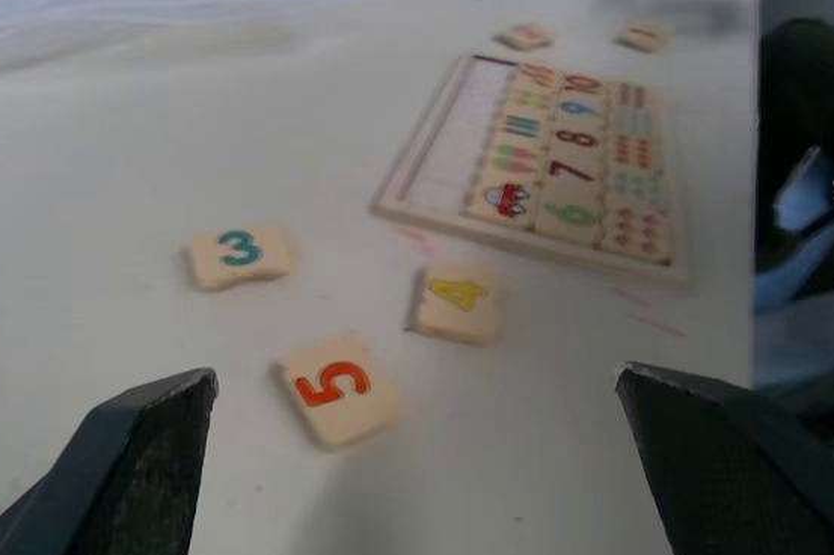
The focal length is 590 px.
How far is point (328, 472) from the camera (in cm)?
16.5
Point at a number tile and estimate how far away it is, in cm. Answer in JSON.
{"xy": [343, 395], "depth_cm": 17.9}
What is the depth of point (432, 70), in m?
0.37
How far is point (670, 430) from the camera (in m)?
0.09
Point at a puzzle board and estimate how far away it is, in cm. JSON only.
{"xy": [545, 159], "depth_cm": 28.9}
